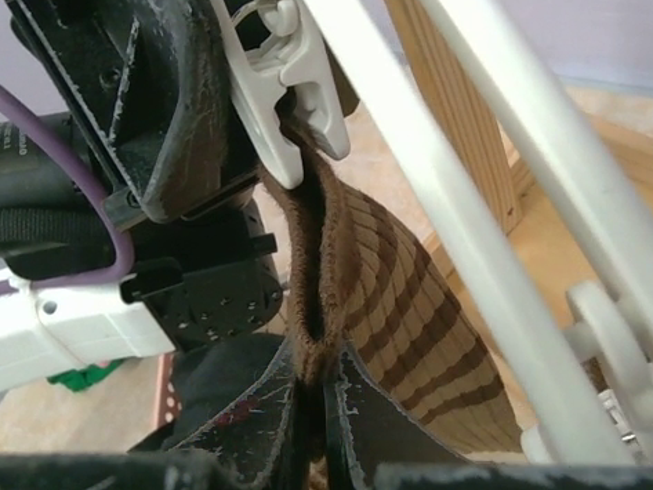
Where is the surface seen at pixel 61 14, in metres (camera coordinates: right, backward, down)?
(-0.070, -0.159, -0.061)

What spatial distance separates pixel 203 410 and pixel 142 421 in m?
0.214

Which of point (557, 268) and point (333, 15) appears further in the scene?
point (557, 268)

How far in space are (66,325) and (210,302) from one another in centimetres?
7.0

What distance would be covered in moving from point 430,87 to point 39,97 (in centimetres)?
57.8

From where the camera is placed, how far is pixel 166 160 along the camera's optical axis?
13.9 cm

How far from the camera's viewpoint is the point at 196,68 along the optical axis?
109 mm

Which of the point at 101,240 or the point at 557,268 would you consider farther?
the point at 557,268

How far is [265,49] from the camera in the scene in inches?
4.86

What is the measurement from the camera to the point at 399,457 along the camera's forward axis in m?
0.075

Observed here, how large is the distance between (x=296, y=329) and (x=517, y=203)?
457 mm

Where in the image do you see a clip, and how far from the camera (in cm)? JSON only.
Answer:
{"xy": [283, 32], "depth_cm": 11.8}

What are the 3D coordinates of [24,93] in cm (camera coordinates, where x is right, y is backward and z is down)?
(-38.1, -75.9, -19.1)

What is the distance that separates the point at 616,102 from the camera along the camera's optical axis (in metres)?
0.589

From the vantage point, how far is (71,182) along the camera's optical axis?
0.803ft

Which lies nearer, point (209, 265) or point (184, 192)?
point (184, 192)

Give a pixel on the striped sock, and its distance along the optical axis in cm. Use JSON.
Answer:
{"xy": [401, 294], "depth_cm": 15.6}

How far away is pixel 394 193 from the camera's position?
65.7 cm

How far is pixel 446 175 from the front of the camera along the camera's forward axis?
8.7 centimetres
